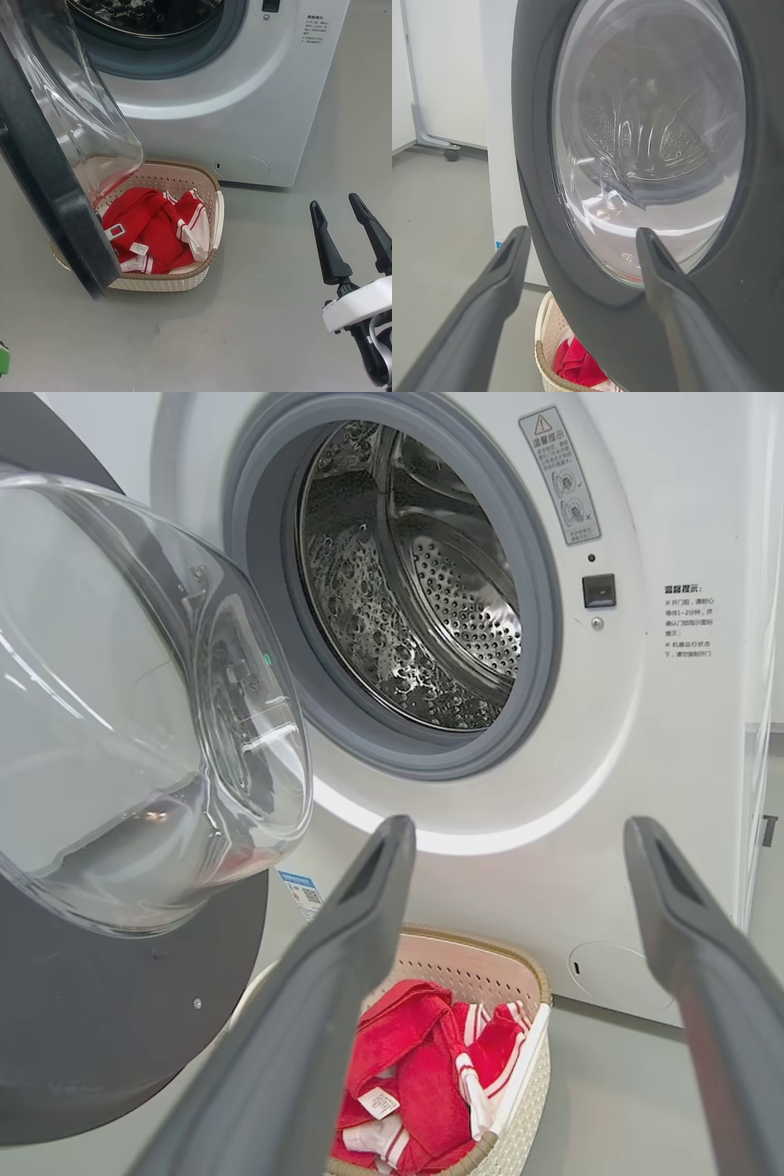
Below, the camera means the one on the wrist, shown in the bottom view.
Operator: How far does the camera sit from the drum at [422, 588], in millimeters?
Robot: 755 mm
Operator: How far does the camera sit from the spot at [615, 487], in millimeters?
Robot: 266 mm
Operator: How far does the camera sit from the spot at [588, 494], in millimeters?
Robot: 279 mm
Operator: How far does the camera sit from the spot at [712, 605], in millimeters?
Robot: 258 mm
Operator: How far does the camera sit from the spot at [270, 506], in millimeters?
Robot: 451 mm
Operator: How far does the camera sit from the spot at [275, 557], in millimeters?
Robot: 483 mm
